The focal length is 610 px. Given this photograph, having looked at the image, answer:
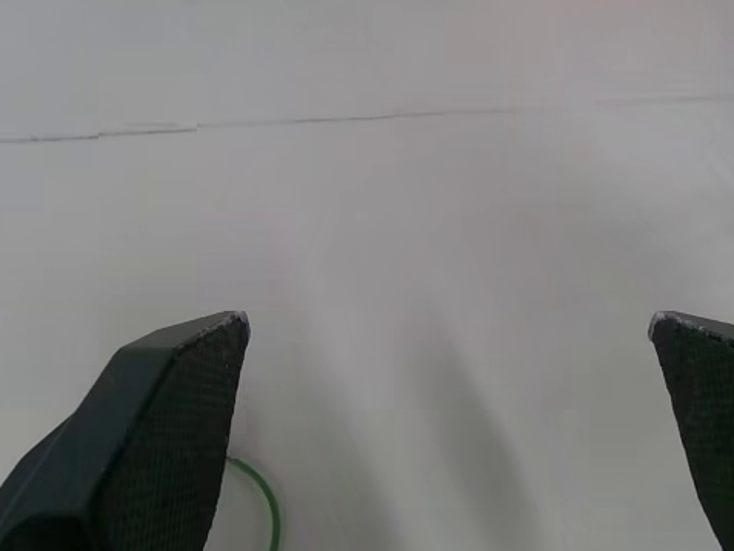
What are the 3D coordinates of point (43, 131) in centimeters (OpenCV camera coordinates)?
(-10.0, -4.5, 19.3)

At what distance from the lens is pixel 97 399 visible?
0.219 feet

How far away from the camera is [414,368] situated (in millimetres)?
184

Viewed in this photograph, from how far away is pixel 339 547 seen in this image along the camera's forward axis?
0.148 metres

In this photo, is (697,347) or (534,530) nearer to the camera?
(697,347)

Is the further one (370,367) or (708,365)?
(370,367)

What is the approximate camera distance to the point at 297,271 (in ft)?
0.625

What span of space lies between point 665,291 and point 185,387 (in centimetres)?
21.8

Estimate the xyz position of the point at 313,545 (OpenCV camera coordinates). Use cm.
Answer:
(-1.3, 6.5, 14.6)

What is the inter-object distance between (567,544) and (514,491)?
0.064ft

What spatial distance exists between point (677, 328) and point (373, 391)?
3.96 inches

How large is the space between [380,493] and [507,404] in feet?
0.168

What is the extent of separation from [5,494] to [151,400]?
16mm

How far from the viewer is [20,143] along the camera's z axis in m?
0.188

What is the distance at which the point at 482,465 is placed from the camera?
0.567 ft

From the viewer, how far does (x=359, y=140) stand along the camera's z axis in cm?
23.3

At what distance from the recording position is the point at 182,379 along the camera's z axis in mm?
74

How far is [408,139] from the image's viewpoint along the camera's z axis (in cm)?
24.3

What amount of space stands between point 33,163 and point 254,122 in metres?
0.073

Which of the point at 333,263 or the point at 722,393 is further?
the point at 333,263

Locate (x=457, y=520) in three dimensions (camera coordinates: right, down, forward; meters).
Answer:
(0.025, 0.066, 0.161)
